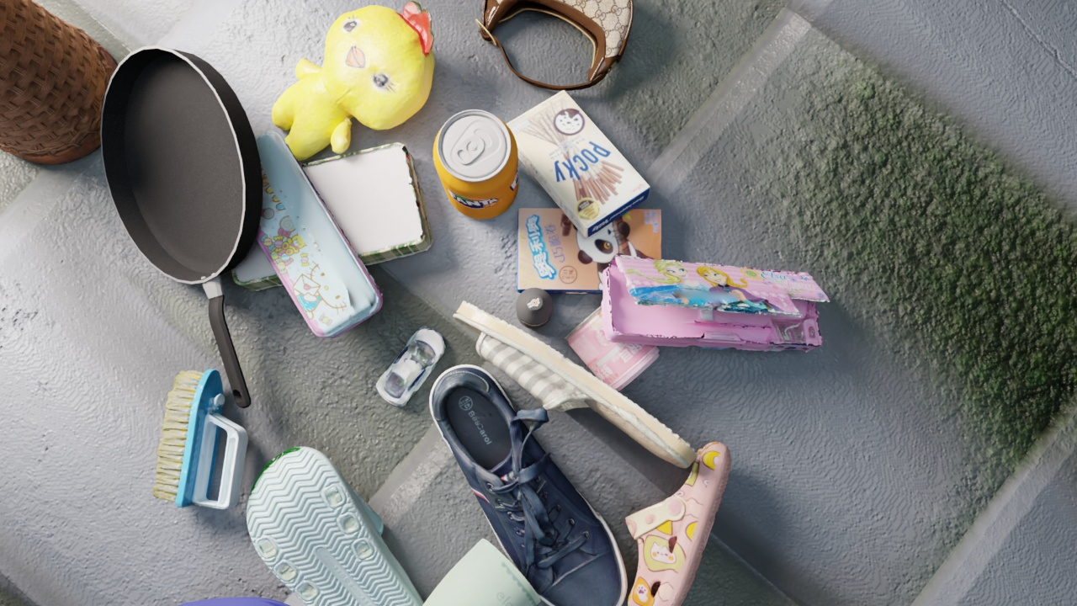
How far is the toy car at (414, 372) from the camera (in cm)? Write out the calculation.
Opposite edges: (439, 332), (385, 400)
Actual size ≈ 9.0 cm
Size in the image = √((439 − 385)² + (400 − 332)²) = 87 px
Focal length ≈ 770 px
Distance from the camera = focal length × actual size / size in the image = 770 × 9.0 / 87 = 79.7 cm
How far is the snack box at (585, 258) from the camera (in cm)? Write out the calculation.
Opposite edges: (517, 249), (662, 250)
Actual size ≈ 15.2 cm
Size in the image = √((662 − 517)² + (250 − 249)²) = 145 px
Distance from the camera = focal length × actual size / size in the image = 770 × 15.2 / 145 = 80.7 cm
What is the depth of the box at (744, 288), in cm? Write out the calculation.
Opposite edges: (603, 297), (817, 316)
Actual size ≈ 21.1 cm
Size in the image = √((817 − 603)² + (316 − 297)²) = 215 px
Distance from the camera = focal length × actual size / size in the image = 770 × 21.1 / 215 = 75.6 cm
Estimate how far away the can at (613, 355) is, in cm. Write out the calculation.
Opposite edges: (576, 326), (642, 372)
Actual size ≈ 8.2 cm
Size in the image = √((642 − 576)² + (372 − 326)²) = 80 px
Distance from the camera = focal length × actual size / size in the image = 770 × 8.2 / 80 = 78.9 cm
